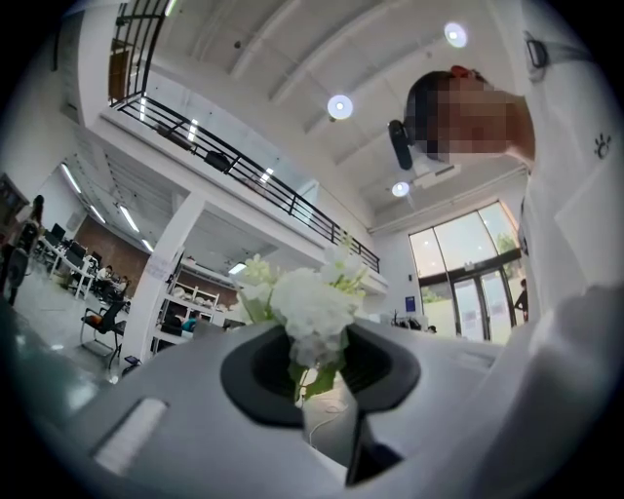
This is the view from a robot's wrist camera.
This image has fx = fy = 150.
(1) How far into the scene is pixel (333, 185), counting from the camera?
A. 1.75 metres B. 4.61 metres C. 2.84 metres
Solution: B. 4.61 metres
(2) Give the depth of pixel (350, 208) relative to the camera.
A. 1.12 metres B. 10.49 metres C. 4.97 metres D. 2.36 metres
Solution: C. 4.97 metres
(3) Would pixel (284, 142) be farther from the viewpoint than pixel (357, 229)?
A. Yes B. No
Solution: B. No
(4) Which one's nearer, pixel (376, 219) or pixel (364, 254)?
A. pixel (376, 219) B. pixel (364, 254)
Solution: B. pixel (364, 254)
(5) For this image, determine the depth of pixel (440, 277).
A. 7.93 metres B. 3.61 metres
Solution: B. 3.61 metres
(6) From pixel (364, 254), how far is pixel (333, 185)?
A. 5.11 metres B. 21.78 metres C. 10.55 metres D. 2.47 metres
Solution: D. 2.47 metres
